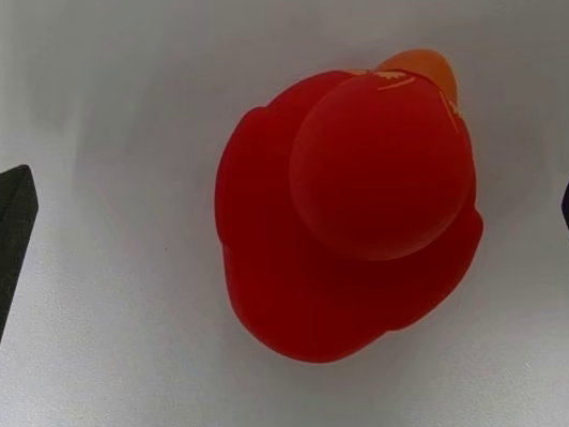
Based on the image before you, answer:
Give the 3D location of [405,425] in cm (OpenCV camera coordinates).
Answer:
(2.8, 5.0, 16.6)

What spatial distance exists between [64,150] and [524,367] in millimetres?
120

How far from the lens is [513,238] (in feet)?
0.542

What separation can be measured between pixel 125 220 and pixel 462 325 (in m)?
0.083

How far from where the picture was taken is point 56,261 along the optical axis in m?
0.163

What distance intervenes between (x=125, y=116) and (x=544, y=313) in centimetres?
10.9

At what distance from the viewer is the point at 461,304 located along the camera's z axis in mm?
165

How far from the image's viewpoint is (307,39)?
16.3 centimetres

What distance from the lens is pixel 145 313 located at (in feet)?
0.538

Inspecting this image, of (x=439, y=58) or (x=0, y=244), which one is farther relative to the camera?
(x=439, y=58)

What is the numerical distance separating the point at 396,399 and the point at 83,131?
0.322 feet

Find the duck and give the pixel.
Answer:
(344, 226)

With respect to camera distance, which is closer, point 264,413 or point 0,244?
point 0,244

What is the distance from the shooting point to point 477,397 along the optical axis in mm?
166

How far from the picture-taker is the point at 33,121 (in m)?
0.162

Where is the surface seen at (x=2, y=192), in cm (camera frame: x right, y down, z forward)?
(-4.8, -0.4, 11.3)

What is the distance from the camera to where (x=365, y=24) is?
163mm
